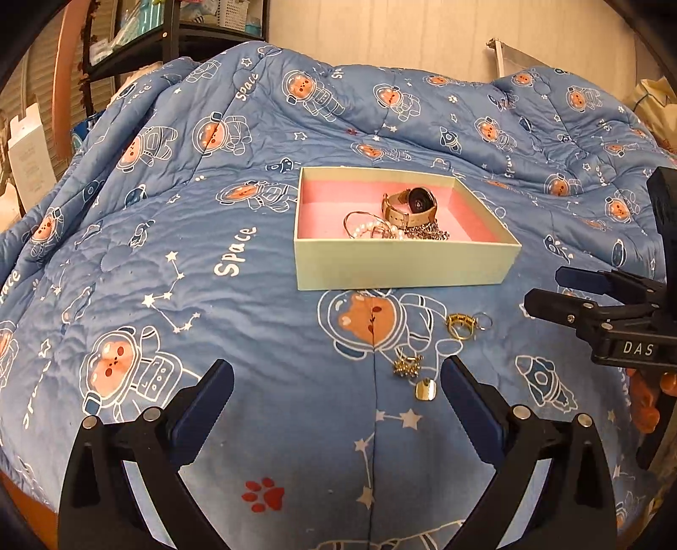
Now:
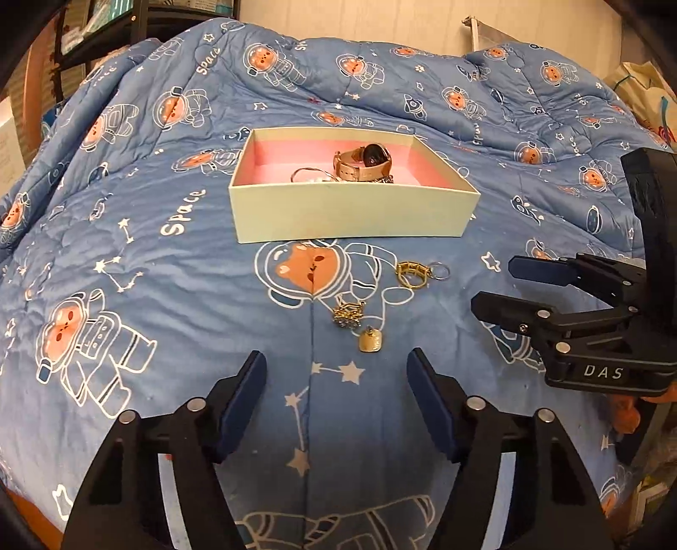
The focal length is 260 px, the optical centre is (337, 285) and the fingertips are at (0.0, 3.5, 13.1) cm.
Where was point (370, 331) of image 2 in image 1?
[426, 381]
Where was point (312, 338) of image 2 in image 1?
[376, 388]
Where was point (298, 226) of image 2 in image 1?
[356, 277]
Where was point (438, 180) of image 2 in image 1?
[480, 226]
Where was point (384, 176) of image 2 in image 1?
[430, 221]
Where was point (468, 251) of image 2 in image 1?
[507, 299]
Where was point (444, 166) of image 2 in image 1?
[484, 211]
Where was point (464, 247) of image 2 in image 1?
[504, 295]
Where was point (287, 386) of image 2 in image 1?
[355, 432]
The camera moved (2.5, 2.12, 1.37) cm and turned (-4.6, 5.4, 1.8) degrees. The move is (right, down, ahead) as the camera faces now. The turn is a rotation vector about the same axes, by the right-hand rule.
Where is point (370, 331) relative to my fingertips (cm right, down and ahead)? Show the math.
Same point in image 1: (426, 381)
Lens distortion: too large to triangulate
Estimated depth ~ 14.3 cm
Right of the camera = (x - centre x) * depth / focal length = (370 - 337) * 14.3 / 260 = 1.8 cm
Down from the camera = (y - centre y) * depth / focal length = (331 - 285) * 14.3 / 260 = 2.5 cm
From the fingertips = (right, down, depth) - fingertips = (1.8, 2.5, 14.3) - (0.0, 3.5, 13.1) = (1.8, -1.0, 1.2) cm
Would closing now pinch that exact spot? maybe
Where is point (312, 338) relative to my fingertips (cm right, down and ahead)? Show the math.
Same point in image 1: (376, 388)
Lens distortion: too large to triangulate
Estimated depth ~ 14.1 cm
Right of the camera = (x - centre x) * depth / focal length = (312 - 337) * 14.1 / 260 = -1.4 cm
Down from the camera = (y - centre y) * depth / focal length = (338 - 285) * 14.1 / 260 = 2.9 cm
From the fingertips = (right, down, depth) - fingertips = (-1.4, 2.9, 14.1) - (0.0, 3.5, 13.1) = (-1.4, -0.6, 1.0) cm
Would closing now pinch that exact spot? maybe
